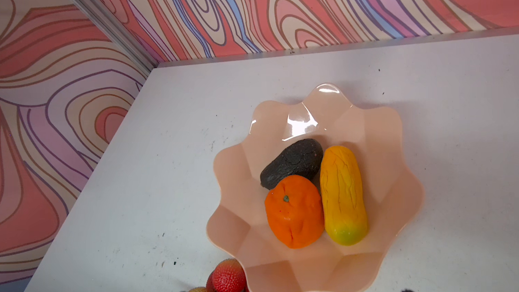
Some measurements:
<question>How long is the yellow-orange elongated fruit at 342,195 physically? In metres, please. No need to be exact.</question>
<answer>0.11 m.</answer>
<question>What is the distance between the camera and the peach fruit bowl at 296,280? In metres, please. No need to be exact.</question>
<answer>0.25 m.</answer>
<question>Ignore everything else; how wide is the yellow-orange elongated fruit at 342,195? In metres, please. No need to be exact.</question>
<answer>0.05 m.</answer>
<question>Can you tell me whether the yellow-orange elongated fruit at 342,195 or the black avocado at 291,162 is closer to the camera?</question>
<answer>The yellow-orange elongated fruit.</answer>
